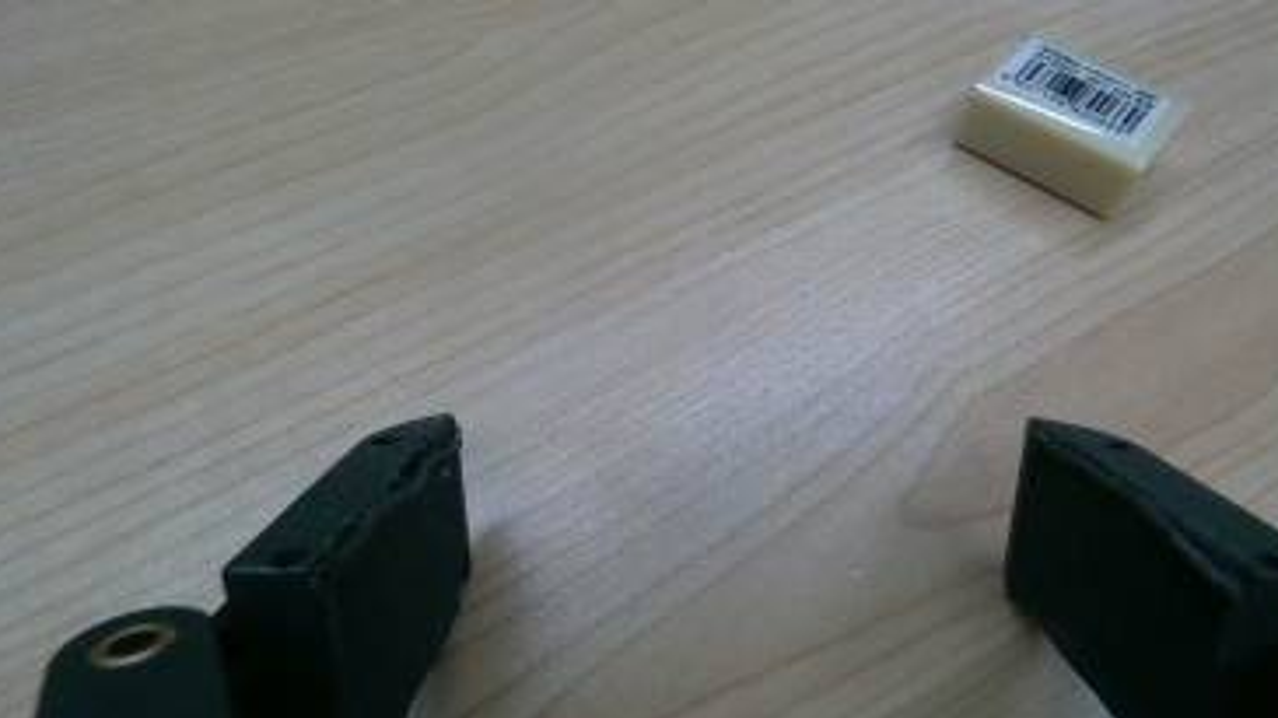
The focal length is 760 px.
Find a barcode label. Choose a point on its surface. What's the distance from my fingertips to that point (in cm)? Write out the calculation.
Where the fingertips would meet: at (730, 471), depth: about 11.4 cm
Barcode label: at (1087, 89), depth: about 13.4 cm
Forward = object depth - fingertip depth = 13.4 - 11.4 = 2.0 cm
Right of the fingertips: about 6.5 cm
Down from the fingertips: about -6.6 cm
Total distance = sqrt(forward^2 + right^2 + down^2) = sqrt(2.0^2 + 6.5^2 + (-6.6)^2) = 9.5 cm
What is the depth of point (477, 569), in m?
0.10
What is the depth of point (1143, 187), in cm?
14.1
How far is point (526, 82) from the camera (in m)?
0.15
